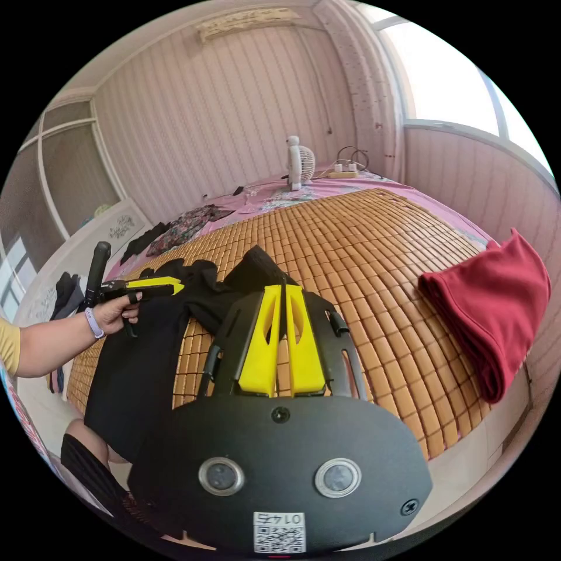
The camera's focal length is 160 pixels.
- Estimate, in the real 3D scene, the distance from the point at 291,151 to the point at 382,392. Answer in cm. No need to be exact. Use a full sentence.
- A straight line from the point at 291,151 to the point at 382,392 would be 102 cm long.
- Are the camera and the point at 382,392 separated by more than 8 cm?
- yes
- i need the depth for the point at 270,297
Answer in cm. No need to be exact. Use a full sentence.
- The point at 270,297 has a depth from the camera of 10 cm.
- Now find how far the point at 261,211 is from the point at 274,183. Answer in cm. No need to be exact. Use a full sentence.
- From the point at 274,183 to the point at 261,211 it is 58 cm.
- I want to know how far the point at 383,292 is from the point at 259,141. Answer in cm. No need to be exact. Use a full sentence.
- The 3D distance between the point at 383,292 and the point at 259,141 comes to 175 cm.
- Find the depth of the point at 274,183. Answer in cm. No need to be exact. Tell me briefly.
- The depth of the point at 274,183 is 110 cm.
- Camera distance of the point at 383,292? Answer in cm. No need to be exact. Tell me briefly.
- The point at 383,292 is at a depth of 25 cm.
- Is the point at 261,211 or is the point at 259,141 the farther one from the camera? Use a full sentence.
- Of the point at 261,211 and the point at 259,141, the more remote from the camera is the point at 259,141.
